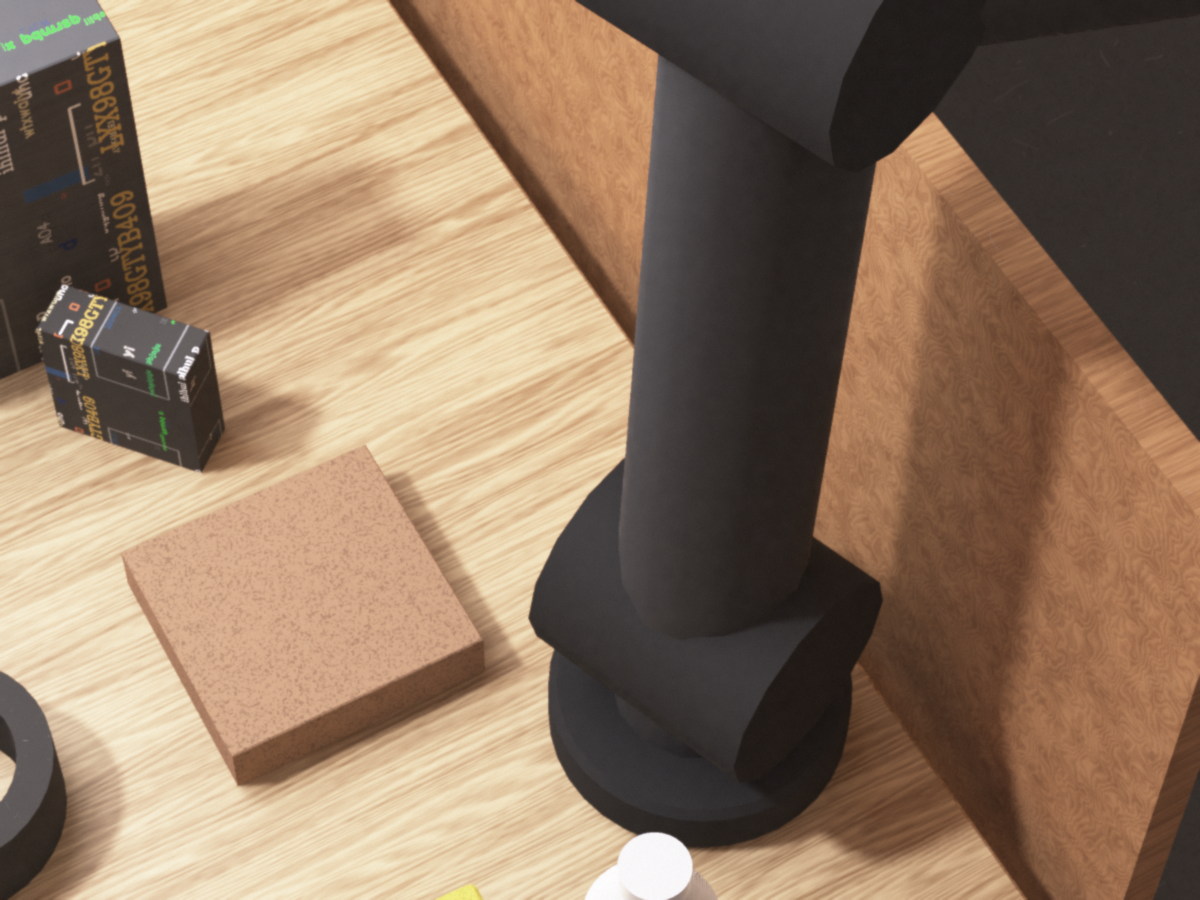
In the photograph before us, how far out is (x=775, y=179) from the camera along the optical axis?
115.3 cm

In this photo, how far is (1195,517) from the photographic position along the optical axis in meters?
1.23

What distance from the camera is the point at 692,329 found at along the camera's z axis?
123.7cm

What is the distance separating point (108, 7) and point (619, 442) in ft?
1.30

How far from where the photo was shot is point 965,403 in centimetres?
137.8

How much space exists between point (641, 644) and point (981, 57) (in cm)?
141.5

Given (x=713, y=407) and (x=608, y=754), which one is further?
(x=608, y=754)

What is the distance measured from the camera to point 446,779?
152.6cm

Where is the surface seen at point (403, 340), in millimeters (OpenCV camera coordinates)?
(-100, -56, 1662)

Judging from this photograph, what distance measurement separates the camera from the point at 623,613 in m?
1.42

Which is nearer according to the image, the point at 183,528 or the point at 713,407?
the point at 713,407

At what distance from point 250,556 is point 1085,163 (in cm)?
128.9

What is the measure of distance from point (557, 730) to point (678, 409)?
0.27m

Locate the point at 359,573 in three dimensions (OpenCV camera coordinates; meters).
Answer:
(-0.114, 0.059, 1.550)

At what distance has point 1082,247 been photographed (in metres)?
2.63

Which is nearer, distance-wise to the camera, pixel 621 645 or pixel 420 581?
pixel 621 645

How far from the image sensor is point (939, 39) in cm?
111.1
